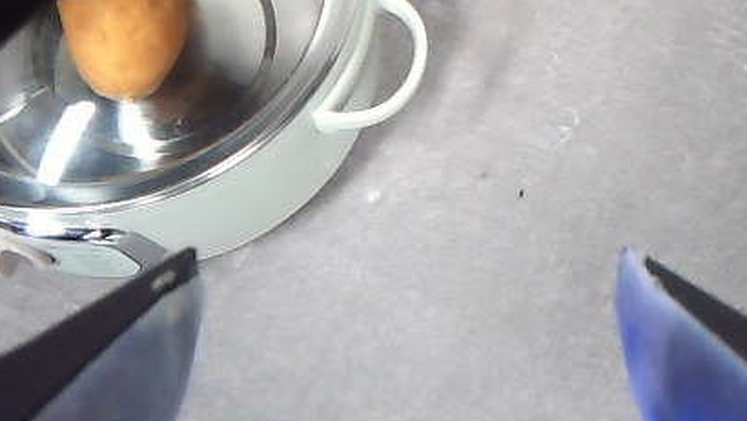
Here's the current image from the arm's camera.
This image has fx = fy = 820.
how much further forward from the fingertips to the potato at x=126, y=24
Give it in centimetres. 27 cm.
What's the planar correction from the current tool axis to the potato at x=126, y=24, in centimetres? Left by 14 cm, then down by 3 cm.
